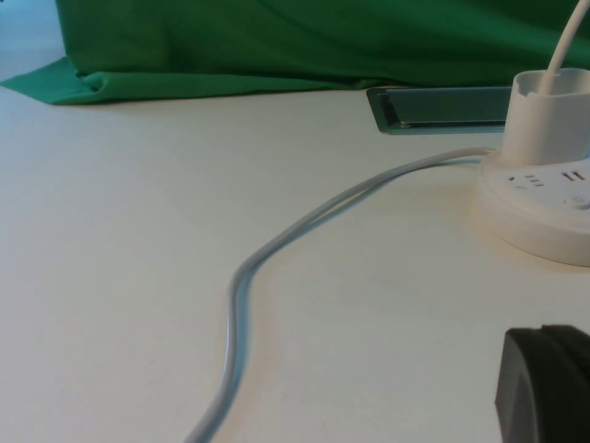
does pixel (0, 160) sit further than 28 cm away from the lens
Yep

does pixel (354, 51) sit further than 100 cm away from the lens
Nope

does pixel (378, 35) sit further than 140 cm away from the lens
Nope

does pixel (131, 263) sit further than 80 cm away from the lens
Nope

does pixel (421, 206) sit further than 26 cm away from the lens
Yep

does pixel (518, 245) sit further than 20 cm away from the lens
Yep

